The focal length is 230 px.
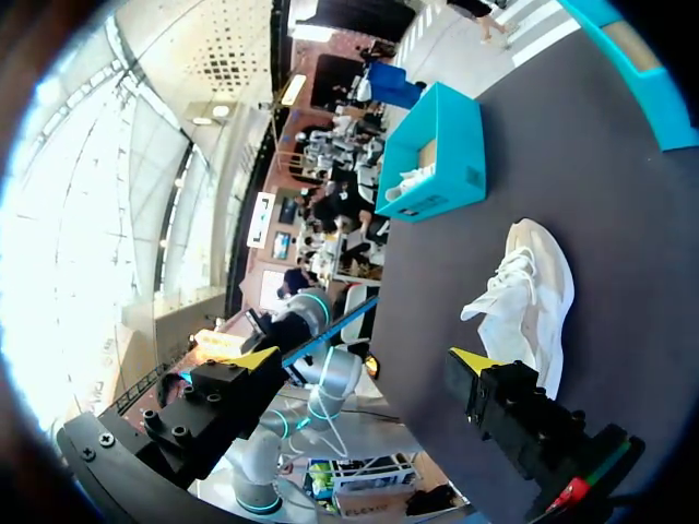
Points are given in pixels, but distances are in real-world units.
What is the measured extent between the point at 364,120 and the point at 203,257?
5603 mm

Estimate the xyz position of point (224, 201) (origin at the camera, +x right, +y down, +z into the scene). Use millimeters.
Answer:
(-3995, -1918, 5492)

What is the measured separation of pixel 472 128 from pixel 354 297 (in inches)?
49.36

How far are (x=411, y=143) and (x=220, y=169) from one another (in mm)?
6331

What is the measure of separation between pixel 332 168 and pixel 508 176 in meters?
4.083

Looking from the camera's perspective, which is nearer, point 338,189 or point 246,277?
point 338,189

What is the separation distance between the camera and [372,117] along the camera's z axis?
169.24 inches

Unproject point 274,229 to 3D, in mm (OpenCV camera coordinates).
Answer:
(-2658, -1150, 6387)

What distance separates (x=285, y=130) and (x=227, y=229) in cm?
346.9

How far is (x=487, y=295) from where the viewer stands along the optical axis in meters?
0.245

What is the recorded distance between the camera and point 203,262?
18.120 ft

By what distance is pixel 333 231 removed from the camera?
2.831 meters

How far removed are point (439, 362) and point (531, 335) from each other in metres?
0.346

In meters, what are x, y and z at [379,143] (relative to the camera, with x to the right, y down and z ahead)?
(0.287, -2.402, 3.953)

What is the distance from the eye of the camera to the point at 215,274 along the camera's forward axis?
601.3cm

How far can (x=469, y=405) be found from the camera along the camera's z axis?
76 millimetres

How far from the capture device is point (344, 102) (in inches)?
195.59

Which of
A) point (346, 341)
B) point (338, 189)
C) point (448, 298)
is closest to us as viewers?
point (448, 298)

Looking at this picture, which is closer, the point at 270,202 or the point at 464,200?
the point at 464,200

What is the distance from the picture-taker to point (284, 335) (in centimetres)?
32.1

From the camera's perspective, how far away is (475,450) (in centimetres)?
31.1

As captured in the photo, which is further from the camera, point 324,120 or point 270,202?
point 270,202

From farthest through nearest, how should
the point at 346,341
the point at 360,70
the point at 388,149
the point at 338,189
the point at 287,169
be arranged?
the point at 287,169
the point at 360,70
the point at 338,189
the point at 346,341
the point at 388,149
